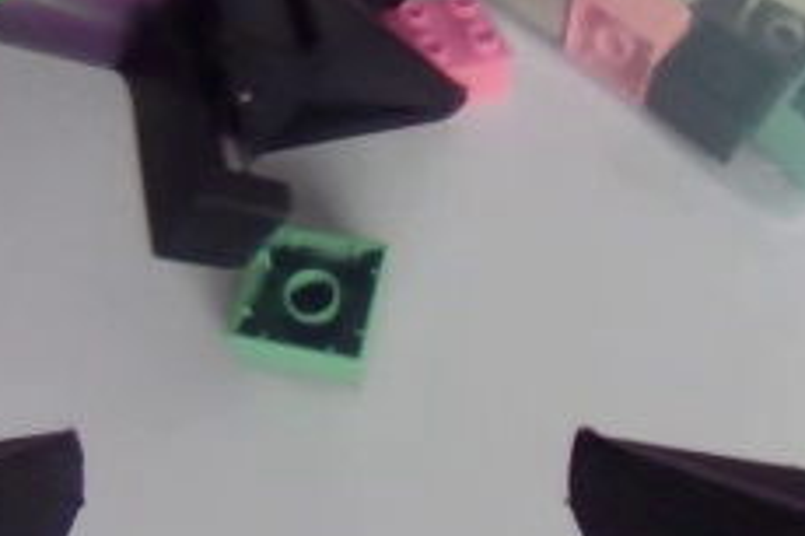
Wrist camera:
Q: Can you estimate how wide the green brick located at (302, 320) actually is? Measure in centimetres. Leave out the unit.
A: 3.2
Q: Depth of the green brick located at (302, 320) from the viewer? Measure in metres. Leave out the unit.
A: 0.185
